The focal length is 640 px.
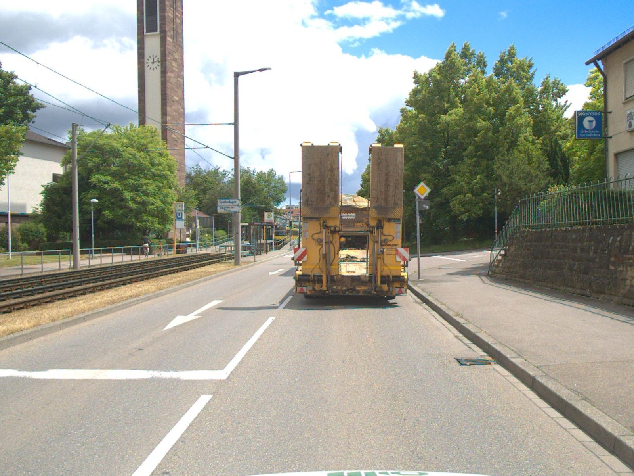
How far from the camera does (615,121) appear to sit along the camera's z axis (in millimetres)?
23449

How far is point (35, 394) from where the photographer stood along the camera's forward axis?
6.37 m

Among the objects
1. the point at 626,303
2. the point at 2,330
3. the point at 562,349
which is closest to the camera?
the point at 562,349

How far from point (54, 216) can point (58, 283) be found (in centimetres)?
3654

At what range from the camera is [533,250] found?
17472 millimetres

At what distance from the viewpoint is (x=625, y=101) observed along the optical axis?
885 inches

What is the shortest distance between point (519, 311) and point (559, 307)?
94 centimetres

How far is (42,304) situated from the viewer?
16235mm

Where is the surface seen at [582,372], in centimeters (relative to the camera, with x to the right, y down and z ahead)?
(275, 133, 653)

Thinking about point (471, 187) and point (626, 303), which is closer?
point (626, 303)

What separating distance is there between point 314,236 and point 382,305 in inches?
88.6

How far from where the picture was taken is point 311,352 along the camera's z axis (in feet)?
28.4

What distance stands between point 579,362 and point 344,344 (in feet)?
11.1

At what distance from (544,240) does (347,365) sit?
10565 mm

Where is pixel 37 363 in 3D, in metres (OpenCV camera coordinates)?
(-3.37, 1.45, 7.90)

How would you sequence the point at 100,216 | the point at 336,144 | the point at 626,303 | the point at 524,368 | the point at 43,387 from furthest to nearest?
the point at 100,216
the point at 336,144
the point at 626,303
the point at 524,368
the point at 43,387

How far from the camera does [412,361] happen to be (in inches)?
318

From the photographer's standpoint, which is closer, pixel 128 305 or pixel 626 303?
pixel 626 303

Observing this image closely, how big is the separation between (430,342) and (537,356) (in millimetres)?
2123

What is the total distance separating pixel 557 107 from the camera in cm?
4699

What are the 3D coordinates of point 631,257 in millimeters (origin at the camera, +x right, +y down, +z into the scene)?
(5888, 351, 11761)

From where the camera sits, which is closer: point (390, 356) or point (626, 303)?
point (390, 356)

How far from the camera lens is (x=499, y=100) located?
4459 cm
